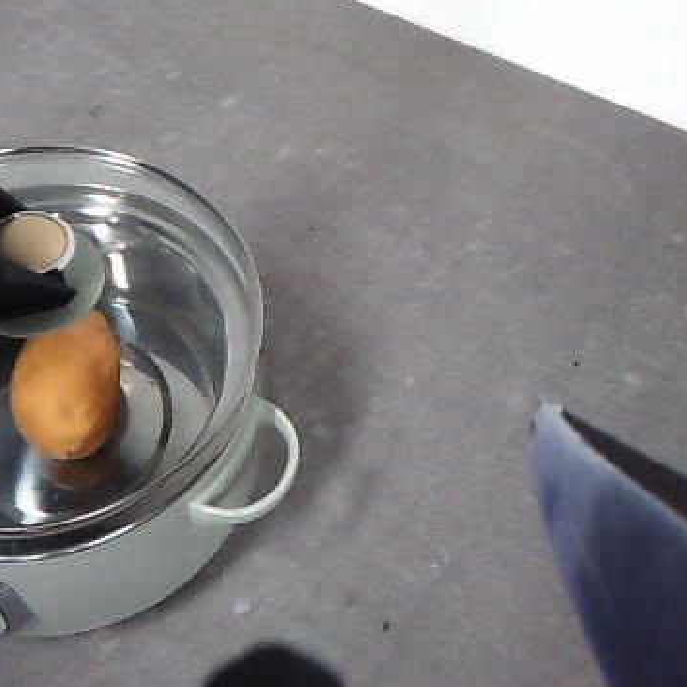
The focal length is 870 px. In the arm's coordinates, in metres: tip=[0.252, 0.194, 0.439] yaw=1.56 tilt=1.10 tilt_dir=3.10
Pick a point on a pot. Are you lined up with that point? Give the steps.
Pot: pixel (89, 577)
Spot straight below the gripper: below the picture
Gap right in the picture ≈ -0.060 m
Gap up in the picture ≈ 0.097 m
Picture right, in the arm's axes = (cos(yaw), sin(yaw)) = (cos(1.56), sin(1.56)) = (0.011, 1.000)
Picture up, in the arm's axes = (-sin(yaw), cos(yaw)) = (-1.000, 0.011)
Move = gap right × picture right + gap up × picture up = -0.060 × (0.011, 1.000) + 0.097 × (-1.000, 0.011) = (-0.098, -0.059) m
Goal = tip + move = (0.252, 0.194) + (-0.098, -0.059) = (0.154, 0.135) m
Distance to move = √((-0.098)² + (-0.059)²) = 0.114 m
Lined up (within 0.02 m)? 0.114 ≥ 0.02, so no
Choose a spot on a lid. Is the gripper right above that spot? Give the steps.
Lid: pixel (177, 248)
Spot straight below the gripper: below the picture
Gap right in the picture ≈ -0.030 m
Gap up in the picture ≈ 0.283 m
Picture right, in the arm's axes = (cos(yaw), sin(yaw)) = (cos(1.56), sin(1.56)) = (0.011, 1.000)
Picture up, in the arm's axes = (-sin(yaw), cos(yaw)) = (-1.000, 0.011)
Move = gap right × picture right + gap up × picture up = -0.030 × (0.011, 1.000) + 0.283 × (-1.000, 0.011) = (-0.283, -0.027) m
Goal = tip + move = (0.252, 0.194) + (-0.283, -0.027) = (-0.031, 0.167) m
Distance to move = √((-0.283)² + (-0.027)²) = 0.284 m
Lined up (within 0.02 m)? 0.284 ≥ 0.02, so no
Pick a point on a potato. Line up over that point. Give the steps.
Potato: pixel (66, 384)
Spot straight below the gripper: below the picture
Gap right in the picture ≈ -0.088 m
Gap up in the picture ≈ 0.206 m
Picture right, in the arm's axes = (cos(yaw), sin(yaw)) = (cos(1.56), sin(1.56)) = (0.011, 1.000)
Picture up, in the arm's axes = (-sin(yaw), cos(yaw)) = (-1.000, 0.011)
Move = gap right × picture right + gap up × picture up = -0.088 × (0.011, 1.000) + 0.206 × (-1.000, 0.011) = (-0.207, -0.086) m
Goal = tip + move = (0.252, 0.194) + (-0.207, -0.086) = (0.045, 0.108) m
Distance to move = √((-0.207)² + (-0.086)²) = 0.224 m
Lined up already (within 0.02 m)? 0.224 ≥ 0.02, so no
